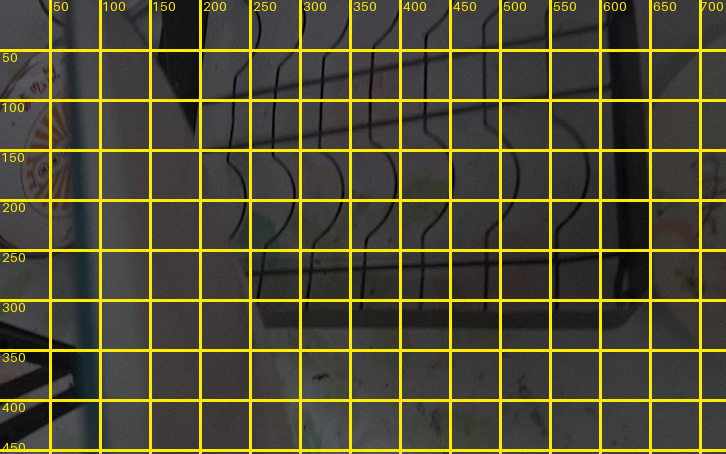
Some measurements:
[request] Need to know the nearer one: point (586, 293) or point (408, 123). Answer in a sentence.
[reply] When point (586, 293) and point (408, 123) are compared by distance to the camera, the closer is point (586, 293).
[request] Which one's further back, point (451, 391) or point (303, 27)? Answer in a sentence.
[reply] Of point (451, 391) and point (303, 27), the more distant from the viewpoint is point (303, 27).
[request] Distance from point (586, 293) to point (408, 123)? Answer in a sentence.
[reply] The estimated distance from point (586, 293) to point (408, 123) is 14.8cm.
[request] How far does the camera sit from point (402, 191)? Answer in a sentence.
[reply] The distance between the lens and point (402, 191) is 37.5cm.
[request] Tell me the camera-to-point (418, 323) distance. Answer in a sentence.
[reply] In this image, the depth of point (418, 323) is roughly 34.4cm.
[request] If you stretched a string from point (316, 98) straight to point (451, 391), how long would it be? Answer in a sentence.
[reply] A straight line from point (316, 98) to point (451, 391) would be 21.1cm long.
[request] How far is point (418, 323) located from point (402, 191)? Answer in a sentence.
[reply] The Euclidean distance from point (418, 323) to point (402, 191) measures 8.2cm.
